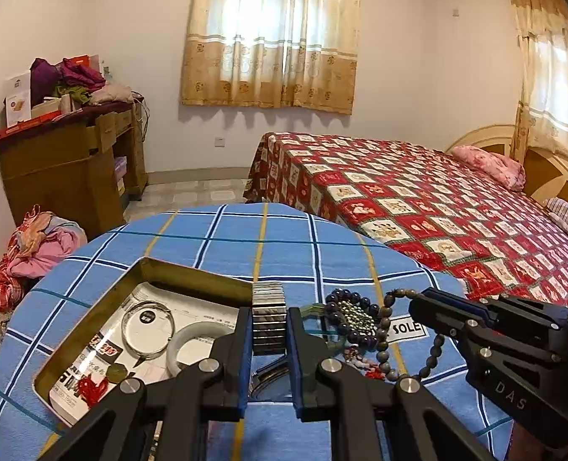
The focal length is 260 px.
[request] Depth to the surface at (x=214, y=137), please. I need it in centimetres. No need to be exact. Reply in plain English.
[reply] The surface at (x=214, y=137) is at a depth of 208 centimeters.
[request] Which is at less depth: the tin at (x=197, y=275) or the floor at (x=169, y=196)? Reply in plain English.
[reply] Out of the tin at (x=197, y=275) and the floor at (x=169, y=196), closest to the camera is the tin.
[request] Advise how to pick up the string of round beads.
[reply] Grip gently, lift slowly, avoid snagging.
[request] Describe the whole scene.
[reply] A black gripper reaches over a surface covered in blue checked cloth, with a banded metallic item at its jaws. Nearby are an open gold-edged container holding bangles and small items, and a pile of beaded jewellery. Behind are a bed with a red patterned cover, a wooden desk piled with cloth, and curtained windows.
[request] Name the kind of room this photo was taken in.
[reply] It was taken in a bedroom.
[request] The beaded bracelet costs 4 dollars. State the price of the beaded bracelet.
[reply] The beaded bracelet costs 4 dollars.
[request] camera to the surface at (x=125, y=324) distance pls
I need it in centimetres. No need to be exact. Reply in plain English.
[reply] Measured from the camera, the surface at (x=125, y=324) is 22 centimeters away.
